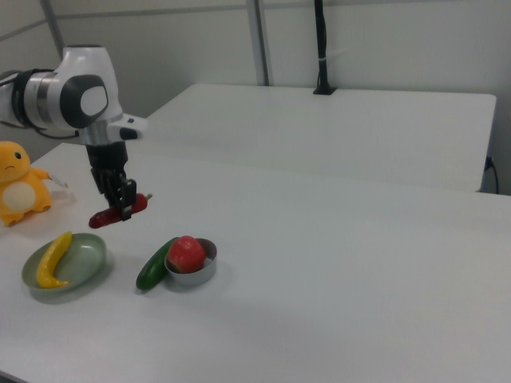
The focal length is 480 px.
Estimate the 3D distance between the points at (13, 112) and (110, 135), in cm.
17.0
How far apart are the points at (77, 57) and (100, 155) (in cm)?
19.3
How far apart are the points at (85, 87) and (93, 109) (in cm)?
4.1
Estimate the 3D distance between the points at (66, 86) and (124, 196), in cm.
25.7
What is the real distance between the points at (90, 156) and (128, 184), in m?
0.092
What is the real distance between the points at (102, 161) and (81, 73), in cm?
18.6
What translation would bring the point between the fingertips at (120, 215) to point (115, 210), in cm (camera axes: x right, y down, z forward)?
-1.5, -1.2, 0.9
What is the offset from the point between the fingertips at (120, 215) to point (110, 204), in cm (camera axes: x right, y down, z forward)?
-2.1, -2.4, -0.3
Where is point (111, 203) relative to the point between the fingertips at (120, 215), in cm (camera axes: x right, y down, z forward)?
-2.0, -2.8, -0.3
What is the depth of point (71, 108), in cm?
80.4
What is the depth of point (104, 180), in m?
1.008
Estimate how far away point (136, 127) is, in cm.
92.7
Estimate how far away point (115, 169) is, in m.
0.964
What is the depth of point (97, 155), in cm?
94.6
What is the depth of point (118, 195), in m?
0.996
